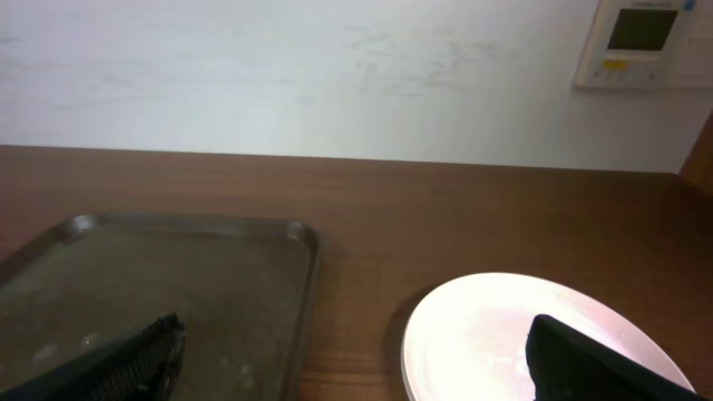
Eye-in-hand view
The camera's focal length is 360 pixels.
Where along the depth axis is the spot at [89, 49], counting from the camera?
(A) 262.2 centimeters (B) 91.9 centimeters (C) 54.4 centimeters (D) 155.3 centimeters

(C) 54.4 centimeters

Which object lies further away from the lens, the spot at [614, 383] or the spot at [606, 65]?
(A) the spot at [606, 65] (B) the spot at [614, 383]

(A) the spot at [606, 65]

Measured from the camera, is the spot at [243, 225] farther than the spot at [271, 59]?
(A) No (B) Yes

(A) No

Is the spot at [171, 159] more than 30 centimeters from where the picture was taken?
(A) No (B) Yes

(B) Yes

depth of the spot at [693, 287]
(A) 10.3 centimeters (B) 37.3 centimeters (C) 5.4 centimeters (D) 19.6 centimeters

(B) 37.3 centimeters

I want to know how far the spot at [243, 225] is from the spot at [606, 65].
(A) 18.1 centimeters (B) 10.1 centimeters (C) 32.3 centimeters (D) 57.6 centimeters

(D) 57.6 centimeters

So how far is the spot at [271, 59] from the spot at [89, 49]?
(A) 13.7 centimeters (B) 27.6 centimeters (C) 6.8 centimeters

(B) 27.6 centimeters

